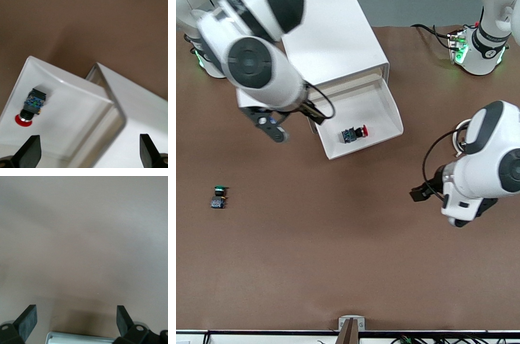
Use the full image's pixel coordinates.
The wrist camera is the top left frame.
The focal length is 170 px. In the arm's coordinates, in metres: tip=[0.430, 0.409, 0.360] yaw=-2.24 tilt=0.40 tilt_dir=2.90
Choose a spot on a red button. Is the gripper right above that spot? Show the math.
Red button: at (31, 105)
Where the gripper would land: (73, 39)
Error right in the picture ≈ -0.102 m
Error up in the picture ≈ -0.083 m
Picture right, in the arm's axes = (cos(yaw), sin(yaw)) = (cos(-2.24), sin(-2.24)) = (-0.620, -0.784)
Picture up, in the arm's axes = (-sin(yaw), cos(yaw)) = (0.784, -0.620)
Move = error right × picture right + error up × picture up = -0.102 × (-0.620, -0.784) + (-0.083) × (0.784, -0.620) = (-0.002, 0.131) m
Goal = tip + move = (0.430, 0.409) + (-0.002, 0.131) = (0.428, 0.540) m
Length of the move = √((-0.002)² + 0.131²) = 0.131 m
Lined up (within 0.02 m)? 0.131 ≥ 0.02, so no
